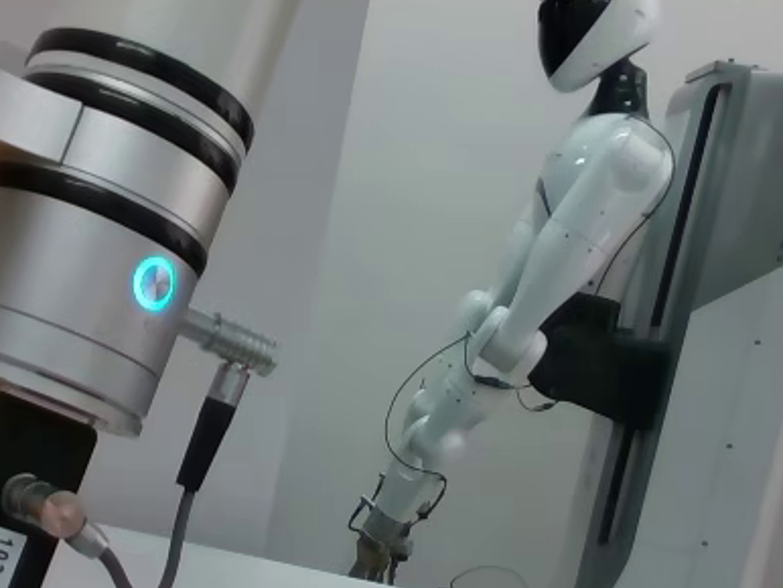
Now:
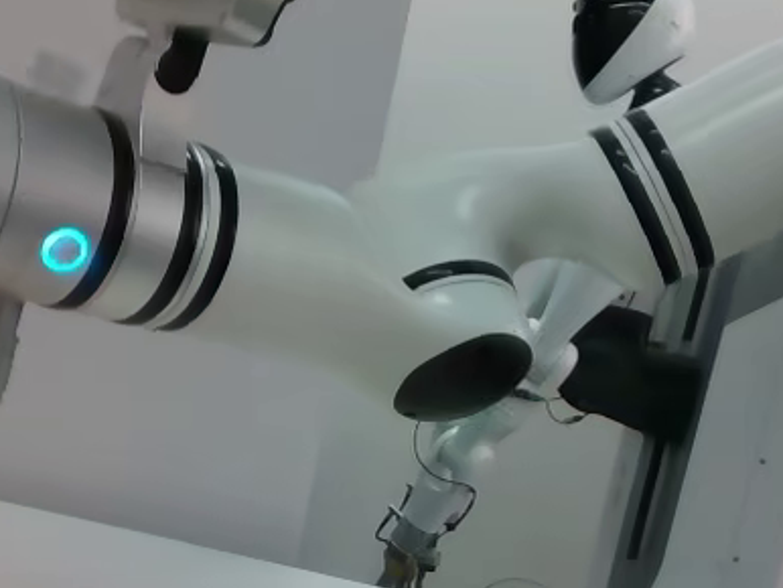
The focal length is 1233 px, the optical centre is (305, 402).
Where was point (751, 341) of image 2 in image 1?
[718, 327]
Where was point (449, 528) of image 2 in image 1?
[421, 516]
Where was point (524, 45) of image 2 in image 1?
[491, 33]
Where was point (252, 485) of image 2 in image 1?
[219, 476]
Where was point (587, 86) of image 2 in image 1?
[553, 74]
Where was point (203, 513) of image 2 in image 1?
[170, 505]
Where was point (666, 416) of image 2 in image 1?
[634, 403]
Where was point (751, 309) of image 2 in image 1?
[718, 294]
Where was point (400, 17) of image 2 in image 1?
[361, 4]
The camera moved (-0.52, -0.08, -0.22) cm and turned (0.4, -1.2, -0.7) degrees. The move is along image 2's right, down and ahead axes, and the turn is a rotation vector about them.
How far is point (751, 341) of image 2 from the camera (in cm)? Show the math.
Same point in image 1: (718, 327)
Lens distortion: small
With the camera's turn undone = (718, 327) rotated by (-0.4, 1.2, 0.7) degrees = (748, 340)
Shift in x = 748 − 751 = -3 px, too small to triangulate
Depth by eye ≈ 190.4 cm
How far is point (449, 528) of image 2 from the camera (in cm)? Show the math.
Same point in image 1: (421, 516)
Lens distortion: small
With the camera's turn undone = (421, 516) rotated by (-0.4, 1.2, 0.7) degrees = (446, 527)
Shift in x = 446 − 449 = -3 px, too small to triangulate
Depth by eye ≈ 201.4 cm
